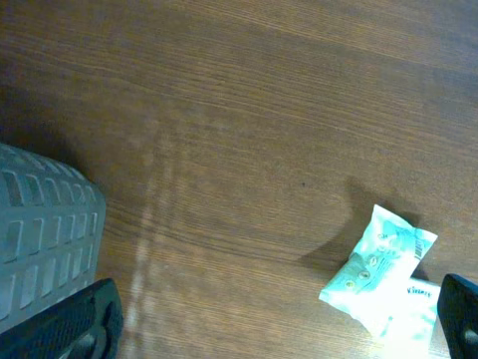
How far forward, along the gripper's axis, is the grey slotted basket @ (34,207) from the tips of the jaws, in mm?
121 mm
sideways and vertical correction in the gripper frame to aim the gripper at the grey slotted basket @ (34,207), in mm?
173 mm to the left, then 44 mm down
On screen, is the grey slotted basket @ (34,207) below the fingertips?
no
